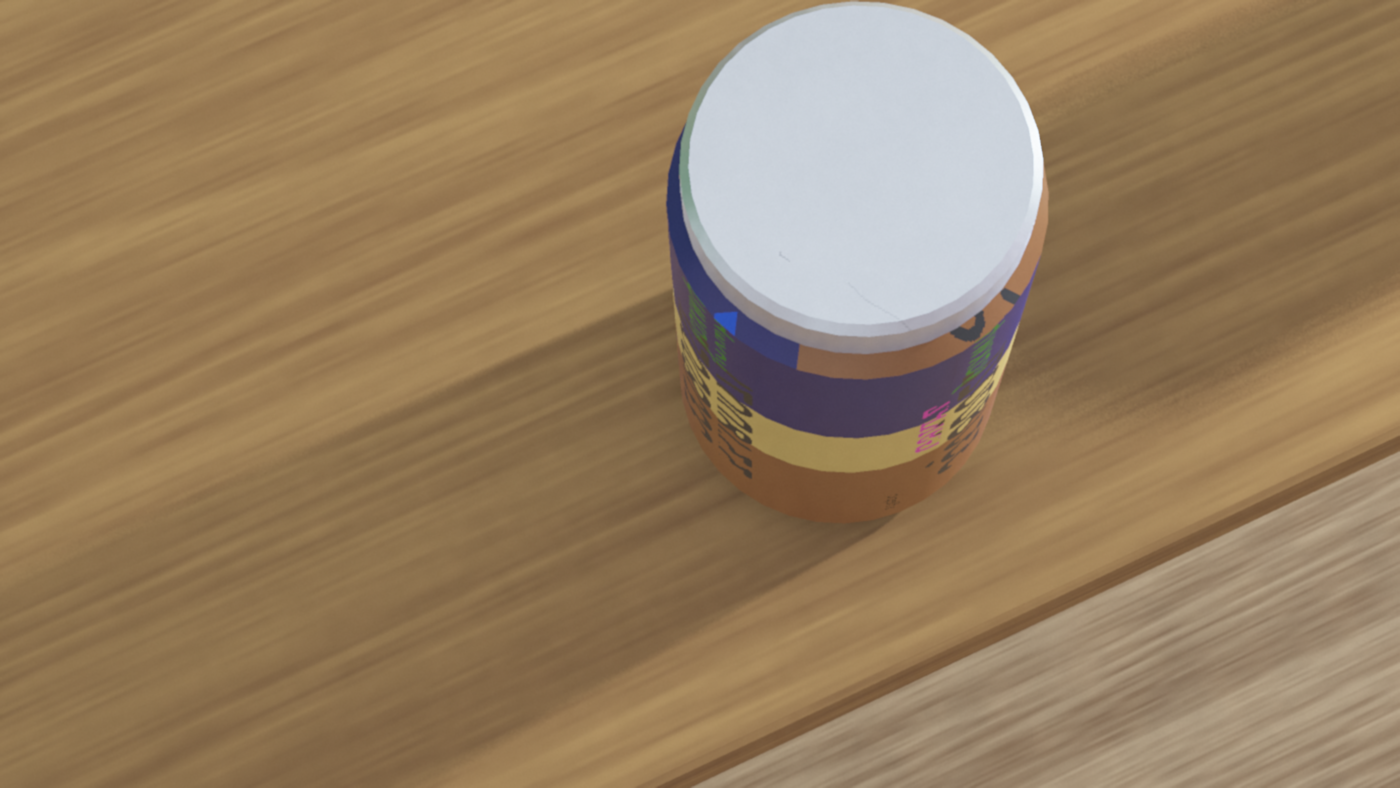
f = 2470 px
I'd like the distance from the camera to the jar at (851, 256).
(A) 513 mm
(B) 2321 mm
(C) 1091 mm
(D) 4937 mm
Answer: A
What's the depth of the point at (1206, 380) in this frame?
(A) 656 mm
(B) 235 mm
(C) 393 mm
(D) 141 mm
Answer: A
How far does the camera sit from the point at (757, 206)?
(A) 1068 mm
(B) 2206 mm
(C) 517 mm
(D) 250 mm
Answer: C
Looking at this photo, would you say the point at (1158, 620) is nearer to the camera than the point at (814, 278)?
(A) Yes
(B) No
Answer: B
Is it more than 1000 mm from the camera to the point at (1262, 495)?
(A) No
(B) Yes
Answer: A
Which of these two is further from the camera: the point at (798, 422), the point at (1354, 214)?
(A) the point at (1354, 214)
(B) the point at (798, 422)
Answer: A
